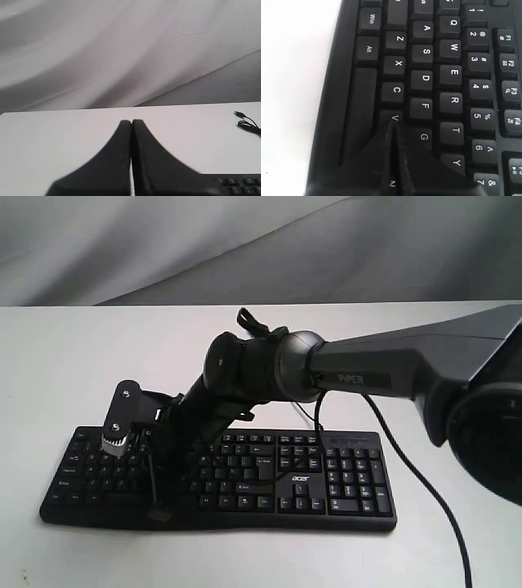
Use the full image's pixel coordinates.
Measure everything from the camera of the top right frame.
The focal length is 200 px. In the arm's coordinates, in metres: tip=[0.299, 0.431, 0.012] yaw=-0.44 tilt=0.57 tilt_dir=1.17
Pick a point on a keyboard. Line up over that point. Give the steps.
Keyboard: pixel (424, 52)
Going straight down, the gripper lands at: (393, 145)
Gap right in the picture ~ 0.020 m
Gap up in the picture ~ 0.063 m
Picture right, in the arm's axes = (cos(yaw), sin(yaw)) = (cos(-0.44), sin(-0.44)) = (0.905, -0.426)
Picture up, in the arm's axes = (-sin(yaw), cos(yaw)) = (0.426, 0.905)
Move = gap right * picture right + gap up * picture up = 0.020 * (0.905, -0.426) + 0.063 * (0.426, 0.905) = (0.045, 0.048) m
Target = tip + move = (0.299, 0.431) + (0.045, 0.048) = (0.344, 0.479) m
Length of the move = sqrt(0.045**2 + 0.048**2) = 0.066 m
Lined up before the move (within 0.02 m)? 0.066 >= 0.02, so no
